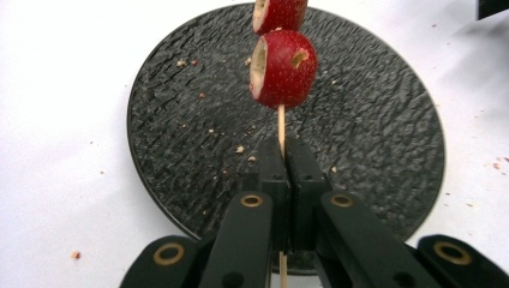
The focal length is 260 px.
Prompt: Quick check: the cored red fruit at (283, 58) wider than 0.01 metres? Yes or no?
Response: yes

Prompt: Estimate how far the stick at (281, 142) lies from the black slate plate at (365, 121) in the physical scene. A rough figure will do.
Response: approx. 0.11 metres

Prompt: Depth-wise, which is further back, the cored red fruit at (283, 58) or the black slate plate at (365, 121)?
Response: the black slate plate

